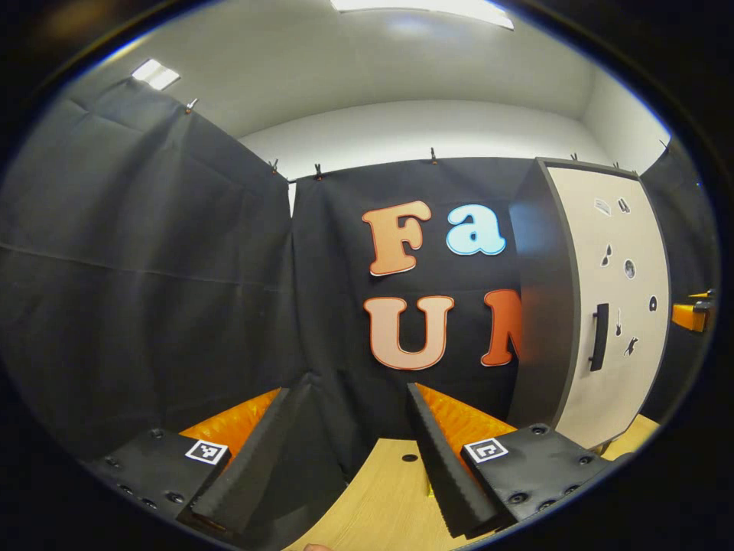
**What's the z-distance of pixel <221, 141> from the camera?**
622 millimeters.

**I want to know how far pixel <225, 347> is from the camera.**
592 millimeters.

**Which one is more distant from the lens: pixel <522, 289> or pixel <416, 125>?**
Pixel <416, 125>.

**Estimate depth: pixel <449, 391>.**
784 millimeters.

